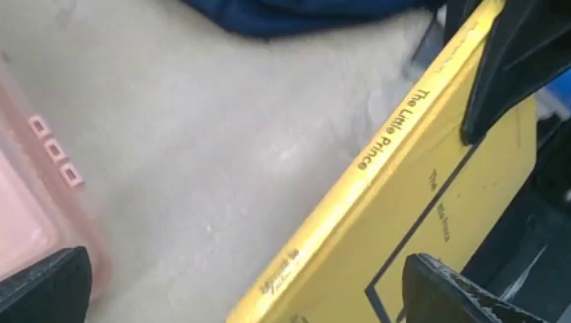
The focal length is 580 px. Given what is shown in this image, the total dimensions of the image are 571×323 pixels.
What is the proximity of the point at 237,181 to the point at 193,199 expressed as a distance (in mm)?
42

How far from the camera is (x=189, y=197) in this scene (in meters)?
0.502

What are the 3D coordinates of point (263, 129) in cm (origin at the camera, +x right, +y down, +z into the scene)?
(-2.1, -3.0, 53.4)

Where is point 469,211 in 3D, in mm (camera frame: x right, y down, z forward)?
(103, 28, 326)

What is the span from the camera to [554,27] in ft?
0.911

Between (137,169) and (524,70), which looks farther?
(137,169)

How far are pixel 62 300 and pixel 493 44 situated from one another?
219 millimetres

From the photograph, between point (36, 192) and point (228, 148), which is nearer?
point (36, 192)

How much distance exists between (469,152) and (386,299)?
86mm

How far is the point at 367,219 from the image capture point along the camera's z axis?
0.247 meters

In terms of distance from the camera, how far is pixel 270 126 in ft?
1.761

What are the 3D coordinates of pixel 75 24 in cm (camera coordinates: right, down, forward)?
(-19.2, -12.5, 52.5)

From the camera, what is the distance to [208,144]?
0.519 metres

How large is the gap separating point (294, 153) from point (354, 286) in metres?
0.284

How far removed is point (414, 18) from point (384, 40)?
4.7cm

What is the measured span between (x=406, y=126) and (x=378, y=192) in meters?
0.032

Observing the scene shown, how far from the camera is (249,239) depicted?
1.650 ft

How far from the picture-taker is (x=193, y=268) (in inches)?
19.10

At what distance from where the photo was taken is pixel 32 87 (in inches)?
19.74

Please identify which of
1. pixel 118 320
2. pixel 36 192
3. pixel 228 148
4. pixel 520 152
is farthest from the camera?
pixel 228 148

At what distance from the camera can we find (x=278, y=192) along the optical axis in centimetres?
52.0

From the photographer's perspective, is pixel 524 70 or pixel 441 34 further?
pixel 441 34

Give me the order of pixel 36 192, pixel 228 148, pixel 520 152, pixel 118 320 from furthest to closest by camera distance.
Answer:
pixel 228 148, pixel 118 320, pixel 520 152, pixel 36 192
